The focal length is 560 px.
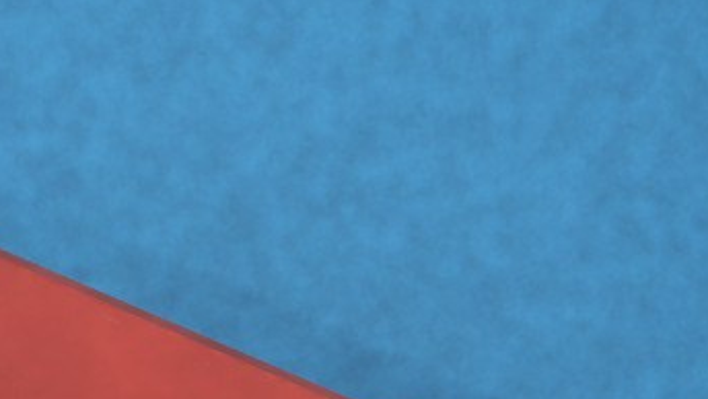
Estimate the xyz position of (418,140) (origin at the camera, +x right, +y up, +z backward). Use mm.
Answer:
(138, 128, -1315)

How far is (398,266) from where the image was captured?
1296mm

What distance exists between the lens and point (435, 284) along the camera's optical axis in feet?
4.295

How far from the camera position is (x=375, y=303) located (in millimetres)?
1285

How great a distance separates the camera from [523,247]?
1346mm

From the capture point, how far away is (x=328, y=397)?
0.370 meters

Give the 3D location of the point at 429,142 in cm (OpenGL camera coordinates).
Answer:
(16.1, 12.3, -131.8)

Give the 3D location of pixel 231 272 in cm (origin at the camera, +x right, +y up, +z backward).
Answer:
(-28.0, -16.5, -123.2)

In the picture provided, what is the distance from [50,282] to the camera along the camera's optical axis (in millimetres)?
339

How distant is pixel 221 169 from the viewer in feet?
4.061

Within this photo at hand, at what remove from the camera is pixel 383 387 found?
128.0 cm

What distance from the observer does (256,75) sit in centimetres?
126.0

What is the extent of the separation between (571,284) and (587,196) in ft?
0.668
